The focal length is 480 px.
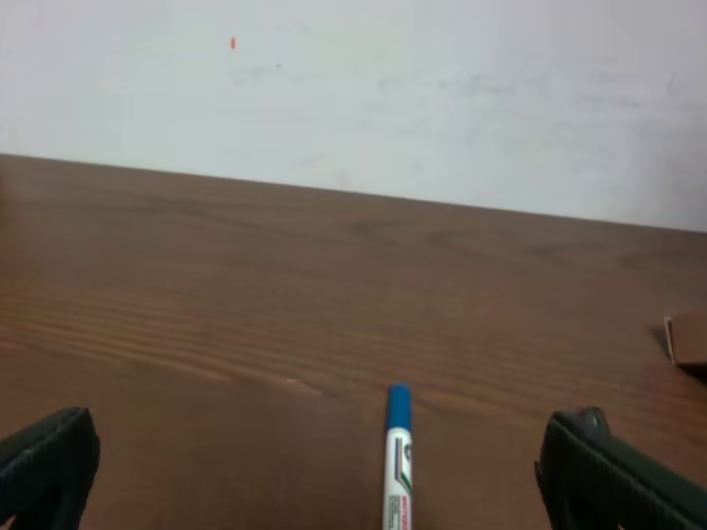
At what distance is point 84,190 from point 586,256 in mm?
598

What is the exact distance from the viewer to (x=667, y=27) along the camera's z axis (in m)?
0.507

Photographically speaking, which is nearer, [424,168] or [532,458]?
[532,458]

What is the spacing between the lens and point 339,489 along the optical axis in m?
0.265

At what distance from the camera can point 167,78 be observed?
0.589m

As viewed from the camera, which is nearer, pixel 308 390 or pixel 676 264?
pixel 308 390

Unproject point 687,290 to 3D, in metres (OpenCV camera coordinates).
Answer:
(0.324, 0.025, 0.490)

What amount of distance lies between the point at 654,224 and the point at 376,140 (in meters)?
0.358

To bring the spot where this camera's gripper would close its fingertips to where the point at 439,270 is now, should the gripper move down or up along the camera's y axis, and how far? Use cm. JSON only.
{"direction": "up", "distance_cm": 2.9}

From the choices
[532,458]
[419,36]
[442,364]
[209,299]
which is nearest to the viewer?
[532,458]

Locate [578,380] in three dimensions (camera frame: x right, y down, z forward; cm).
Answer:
(16.4, 8.5, 36.3)

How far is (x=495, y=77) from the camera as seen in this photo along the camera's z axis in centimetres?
54.6

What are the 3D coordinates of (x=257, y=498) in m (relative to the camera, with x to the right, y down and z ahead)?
(-0.053, 0.127, 0.255)

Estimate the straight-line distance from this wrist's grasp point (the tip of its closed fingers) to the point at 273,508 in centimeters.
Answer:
18.7

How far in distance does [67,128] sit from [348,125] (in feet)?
1.315

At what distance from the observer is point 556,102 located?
553 millimetres

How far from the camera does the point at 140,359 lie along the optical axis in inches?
13.22

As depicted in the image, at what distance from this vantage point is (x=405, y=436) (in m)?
0.284

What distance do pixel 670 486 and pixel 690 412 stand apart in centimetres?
34.4

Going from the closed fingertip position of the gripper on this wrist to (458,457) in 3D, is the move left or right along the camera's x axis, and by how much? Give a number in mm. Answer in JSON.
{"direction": "right", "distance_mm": 72}

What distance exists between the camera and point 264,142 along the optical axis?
2.021ft

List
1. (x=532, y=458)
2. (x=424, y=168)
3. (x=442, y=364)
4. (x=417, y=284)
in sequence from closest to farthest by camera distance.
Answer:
(x=532, y=458), (x=442, y=364), (x=417, y=284), (x=424, y=168)

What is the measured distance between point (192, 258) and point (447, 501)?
1.038 ft

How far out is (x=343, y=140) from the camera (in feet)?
1.977

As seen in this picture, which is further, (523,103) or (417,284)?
(523,103)

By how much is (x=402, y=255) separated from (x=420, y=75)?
0.215 meters

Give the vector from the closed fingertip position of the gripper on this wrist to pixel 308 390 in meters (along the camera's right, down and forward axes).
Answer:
(-0.023, 0.052, 0.232)
